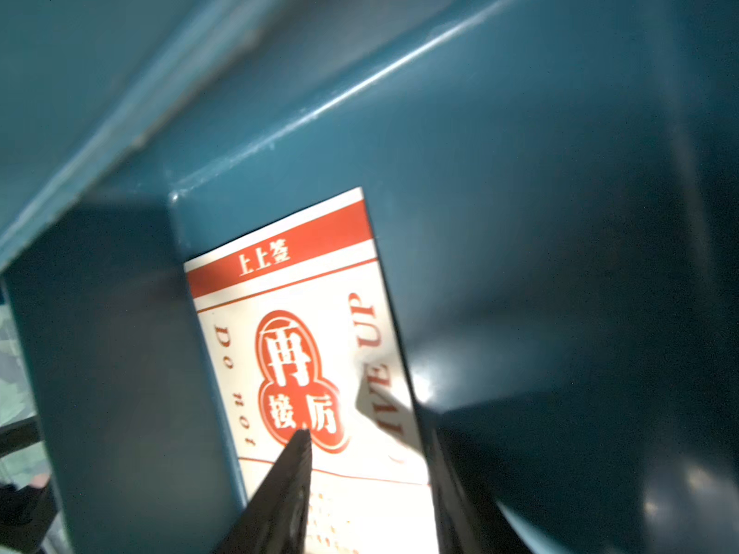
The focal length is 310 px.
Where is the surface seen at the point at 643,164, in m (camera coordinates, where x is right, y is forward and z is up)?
(0.056, 0.066, 0.022)

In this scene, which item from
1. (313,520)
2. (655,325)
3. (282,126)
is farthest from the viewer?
(313,520)

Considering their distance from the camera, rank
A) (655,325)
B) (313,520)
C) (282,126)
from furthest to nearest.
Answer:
(313,520), (282,126), (655,325)

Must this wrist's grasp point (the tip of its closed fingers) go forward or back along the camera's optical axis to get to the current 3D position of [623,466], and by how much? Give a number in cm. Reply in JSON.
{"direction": "back", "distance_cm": 1.8}

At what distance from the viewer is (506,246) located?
0.263 ft

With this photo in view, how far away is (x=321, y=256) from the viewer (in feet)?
0.343

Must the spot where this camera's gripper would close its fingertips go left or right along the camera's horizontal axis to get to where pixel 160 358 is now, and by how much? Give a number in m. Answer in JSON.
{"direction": "left", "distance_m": 0.083}

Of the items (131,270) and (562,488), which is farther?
(131,270)

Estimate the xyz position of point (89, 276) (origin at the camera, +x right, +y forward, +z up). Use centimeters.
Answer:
(-10.2, 10.7, 0.0)

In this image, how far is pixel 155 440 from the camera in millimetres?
121

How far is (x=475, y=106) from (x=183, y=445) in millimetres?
159

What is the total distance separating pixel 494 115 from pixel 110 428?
0.156 metres

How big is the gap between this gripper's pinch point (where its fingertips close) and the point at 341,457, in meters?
0.024

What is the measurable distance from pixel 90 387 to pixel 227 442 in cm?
6.2

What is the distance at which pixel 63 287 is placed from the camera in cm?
10.1

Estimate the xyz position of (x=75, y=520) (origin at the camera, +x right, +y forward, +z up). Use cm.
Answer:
(-9.8, 10.0, -7.6)

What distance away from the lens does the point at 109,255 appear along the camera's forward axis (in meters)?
0.112

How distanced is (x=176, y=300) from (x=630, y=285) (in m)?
0.155

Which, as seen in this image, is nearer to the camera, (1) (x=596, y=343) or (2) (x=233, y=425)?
(1) (x=596, y=343)

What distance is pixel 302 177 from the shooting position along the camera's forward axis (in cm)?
10.1

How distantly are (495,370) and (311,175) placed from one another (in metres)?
0.077

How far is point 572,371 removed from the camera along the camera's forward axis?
79 millimetres

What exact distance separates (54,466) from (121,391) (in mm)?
25

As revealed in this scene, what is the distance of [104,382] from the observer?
0.358ft

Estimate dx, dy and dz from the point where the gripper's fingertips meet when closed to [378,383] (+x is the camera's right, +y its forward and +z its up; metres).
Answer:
(0.007, 0.008, 0.017)

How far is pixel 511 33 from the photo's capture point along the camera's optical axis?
7.0 cm

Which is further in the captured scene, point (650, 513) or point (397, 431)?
point (397, 431)
